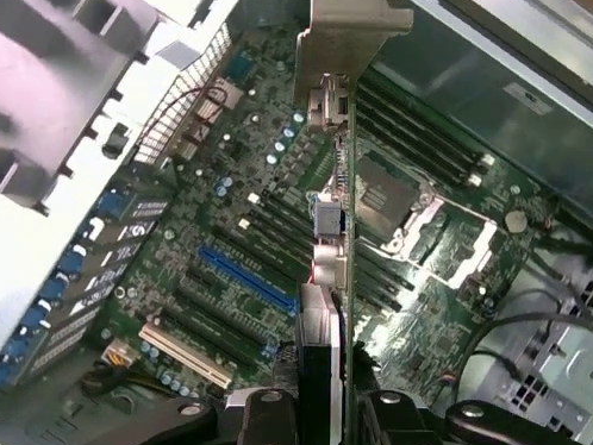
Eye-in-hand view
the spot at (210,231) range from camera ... 399 mm
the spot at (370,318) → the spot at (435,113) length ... 185 mm
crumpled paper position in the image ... Crumpled paper not found
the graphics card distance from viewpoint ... 147 mm
